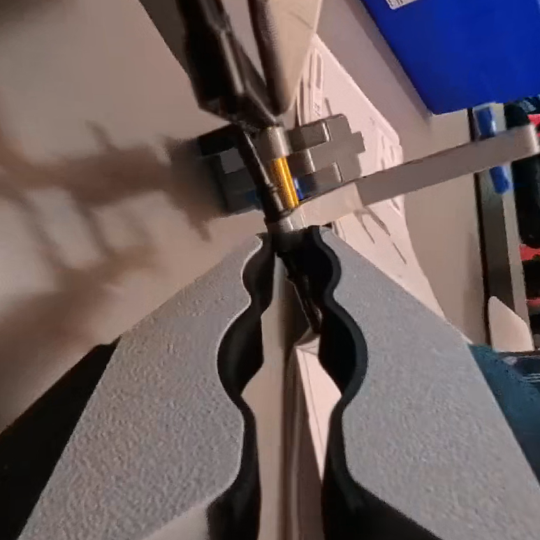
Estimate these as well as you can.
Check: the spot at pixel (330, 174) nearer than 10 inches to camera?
Yep
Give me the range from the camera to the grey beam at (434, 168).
6.1 inches
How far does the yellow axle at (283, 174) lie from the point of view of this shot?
5.5 inches
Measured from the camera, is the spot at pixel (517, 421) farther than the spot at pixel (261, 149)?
Nope
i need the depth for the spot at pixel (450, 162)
6.0 inches
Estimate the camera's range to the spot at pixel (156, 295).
7.3 inches
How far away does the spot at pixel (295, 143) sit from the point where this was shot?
6.2 inches
